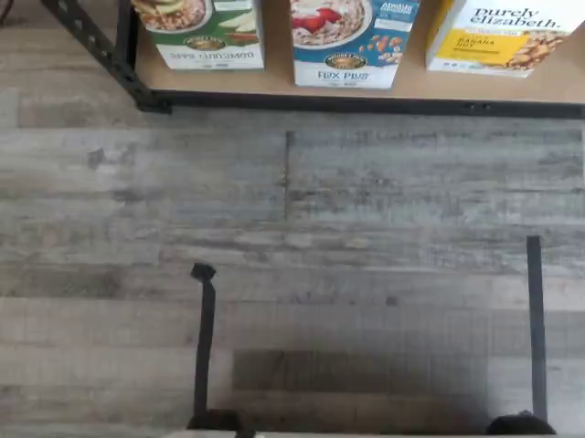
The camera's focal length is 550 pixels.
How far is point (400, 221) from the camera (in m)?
0.786
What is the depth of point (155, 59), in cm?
73.9
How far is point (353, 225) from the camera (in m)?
0.788
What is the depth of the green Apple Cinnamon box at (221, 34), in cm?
63.1
